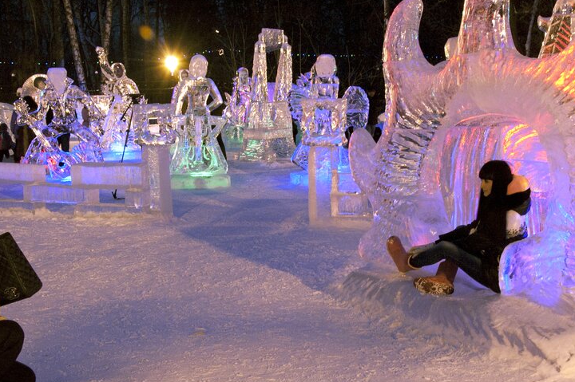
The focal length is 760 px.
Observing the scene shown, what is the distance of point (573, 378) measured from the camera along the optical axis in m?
3.81

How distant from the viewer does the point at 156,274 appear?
6391 millimetres

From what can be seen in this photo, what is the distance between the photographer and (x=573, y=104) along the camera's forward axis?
158 inches

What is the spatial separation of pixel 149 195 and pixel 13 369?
5.57 meters

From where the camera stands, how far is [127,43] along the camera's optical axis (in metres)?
28.3

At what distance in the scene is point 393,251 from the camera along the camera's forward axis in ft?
17.5

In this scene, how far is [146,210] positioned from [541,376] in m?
6.06

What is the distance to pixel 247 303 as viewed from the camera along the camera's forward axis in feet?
18.1

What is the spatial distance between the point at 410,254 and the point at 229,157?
37.6 ft

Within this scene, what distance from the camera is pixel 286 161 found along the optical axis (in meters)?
15.3

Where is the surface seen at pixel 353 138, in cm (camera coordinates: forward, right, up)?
(616, 54, 43)

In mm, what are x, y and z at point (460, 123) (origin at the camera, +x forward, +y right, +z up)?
(5239, 1199, 469)

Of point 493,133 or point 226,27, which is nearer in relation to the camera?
point 493,133

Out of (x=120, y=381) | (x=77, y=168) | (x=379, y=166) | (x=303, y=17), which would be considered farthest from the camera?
(x=303, y=17)

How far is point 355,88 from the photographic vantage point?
15500 mm

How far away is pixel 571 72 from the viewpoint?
13.2ft

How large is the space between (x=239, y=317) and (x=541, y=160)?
2332 mm

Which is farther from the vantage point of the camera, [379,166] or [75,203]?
[75,203]

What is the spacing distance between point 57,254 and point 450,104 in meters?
4.01

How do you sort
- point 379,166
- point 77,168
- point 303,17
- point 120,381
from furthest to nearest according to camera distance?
point 303,17, point 77,168, point 379,166, point 120,381

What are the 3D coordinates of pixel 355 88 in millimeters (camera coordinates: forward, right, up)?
(15659, 1409, 2112)

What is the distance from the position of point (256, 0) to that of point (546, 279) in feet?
82.0

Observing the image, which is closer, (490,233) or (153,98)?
(490,233)
